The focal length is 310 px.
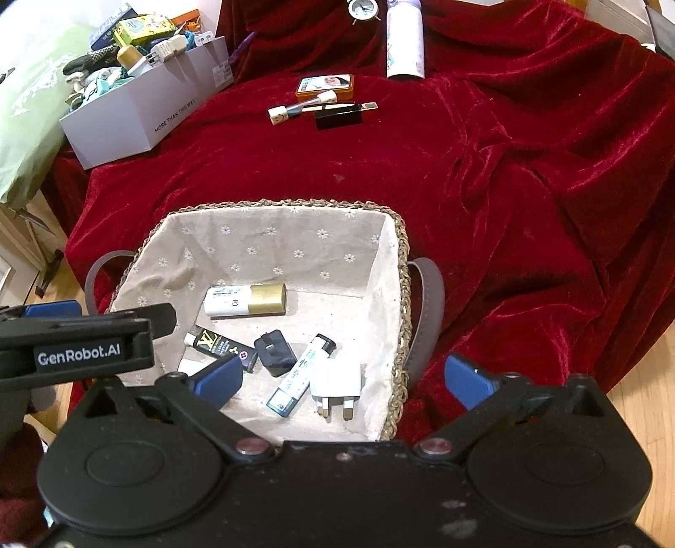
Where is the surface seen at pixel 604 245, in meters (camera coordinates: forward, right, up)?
(0.207, 0.229, 0.031)

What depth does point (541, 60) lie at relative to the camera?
269 mm

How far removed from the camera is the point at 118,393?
0.065 meters

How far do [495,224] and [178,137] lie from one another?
0.448m

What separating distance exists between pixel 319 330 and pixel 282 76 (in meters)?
0.485

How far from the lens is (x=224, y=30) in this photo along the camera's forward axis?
455 millimetres

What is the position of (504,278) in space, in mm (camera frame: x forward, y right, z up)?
(242, 134, 1)

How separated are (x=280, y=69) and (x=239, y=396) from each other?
57.5 cm

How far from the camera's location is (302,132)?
364mm

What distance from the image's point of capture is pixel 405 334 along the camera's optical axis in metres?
0.180

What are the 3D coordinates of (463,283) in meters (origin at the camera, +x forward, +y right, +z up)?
(0.243, 0.095, -0.003)

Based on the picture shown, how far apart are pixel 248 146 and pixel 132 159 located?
215 millimetres

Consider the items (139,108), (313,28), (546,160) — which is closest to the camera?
(546,160)

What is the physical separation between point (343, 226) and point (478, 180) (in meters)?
0.129

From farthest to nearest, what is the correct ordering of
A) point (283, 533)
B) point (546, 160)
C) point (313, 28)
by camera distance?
point (313, 28) > point (546, 160) > point (283, 533)

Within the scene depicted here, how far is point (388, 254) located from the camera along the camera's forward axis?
0.227 metres

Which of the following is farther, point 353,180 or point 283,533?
point 353,180

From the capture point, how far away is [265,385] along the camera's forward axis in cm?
25.6

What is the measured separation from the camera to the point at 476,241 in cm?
24.0

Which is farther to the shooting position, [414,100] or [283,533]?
[414,100]

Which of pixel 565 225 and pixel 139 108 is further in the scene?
pixel 139 108

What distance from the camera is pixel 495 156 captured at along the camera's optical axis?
25.8 cm

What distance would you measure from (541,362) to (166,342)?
0.328 metres
